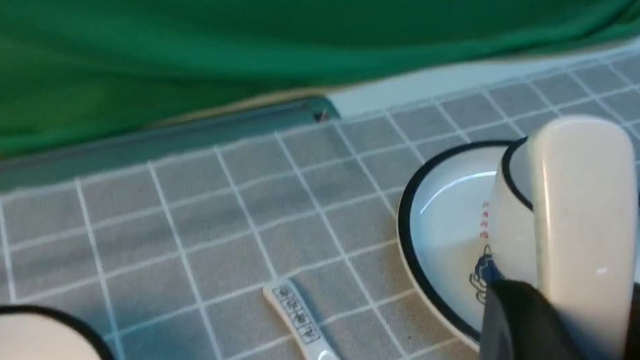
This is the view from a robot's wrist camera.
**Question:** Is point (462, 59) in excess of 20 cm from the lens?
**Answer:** Yes.

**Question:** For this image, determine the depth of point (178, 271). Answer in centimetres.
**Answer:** 37.2 cm.

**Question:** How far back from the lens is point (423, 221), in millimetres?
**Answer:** 401 mm.

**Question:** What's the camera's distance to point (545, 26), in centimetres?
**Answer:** 57.4 cm.

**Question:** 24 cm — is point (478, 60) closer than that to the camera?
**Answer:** No.

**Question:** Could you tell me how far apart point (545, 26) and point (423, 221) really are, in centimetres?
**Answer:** 28.2 cm.

